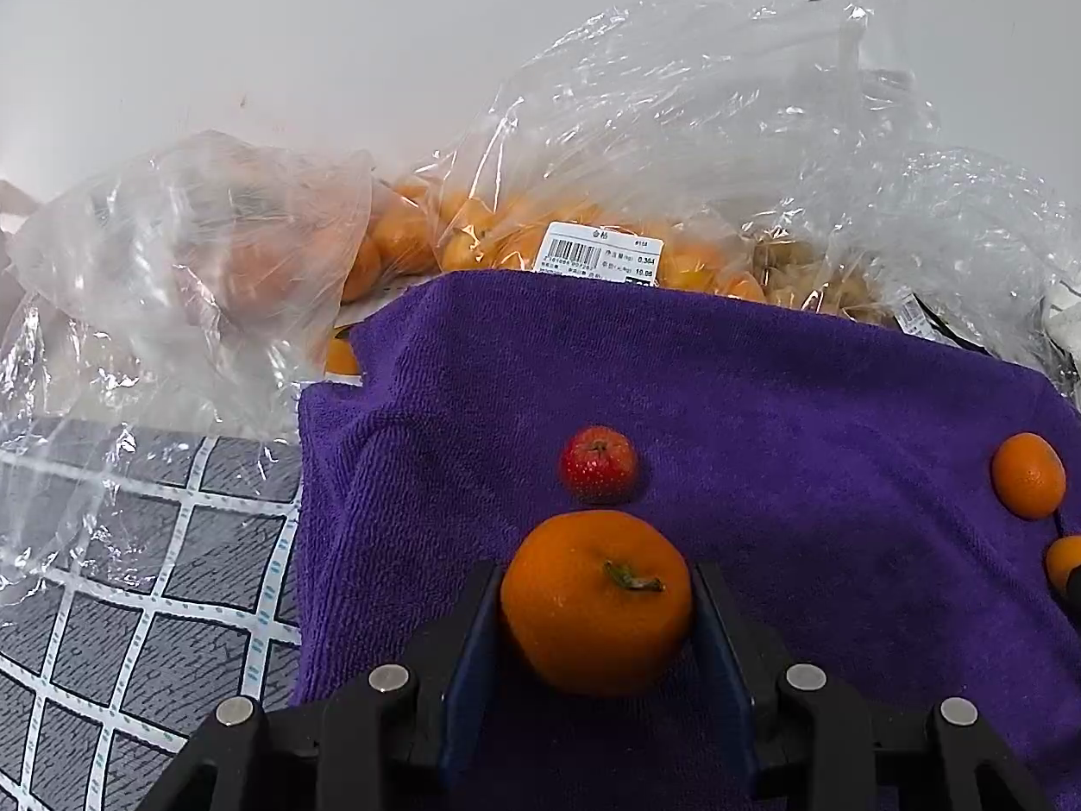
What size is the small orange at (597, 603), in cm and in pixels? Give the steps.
Actual span: about 3.8 cm
Edges: (502, 609), (690, 598)
Span in pixels = sqrt((690 - 502)^2 + (609 - 598)^2) = 188 px
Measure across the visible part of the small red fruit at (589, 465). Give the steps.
Actual span: about 2.3 cm
Edges: (560, 465), (637, 465)
Span in pixels = 637 - 560 = 77 px
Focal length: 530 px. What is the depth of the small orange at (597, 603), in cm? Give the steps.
Distance = focal length * actual span / span in pixels = 530 * 3.8 / 188 = 10.7 cm
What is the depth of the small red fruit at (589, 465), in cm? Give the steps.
Distance = focal length * actual span / span in pixels = 530 * 2.3 / 77 = 15.8 cm
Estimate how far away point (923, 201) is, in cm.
26.5
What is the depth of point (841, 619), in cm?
14.4
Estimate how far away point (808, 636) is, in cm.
13.9
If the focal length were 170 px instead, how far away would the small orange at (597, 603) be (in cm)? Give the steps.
Distance = focal length * actual span / span in pixels = 170 * 3.8 / 188 = 3.4 cm
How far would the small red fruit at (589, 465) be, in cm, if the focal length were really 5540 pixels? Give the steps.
Distance = focal length * actual span / span in pixels = 5540 * 2.3 / 77 = 165.5 cm
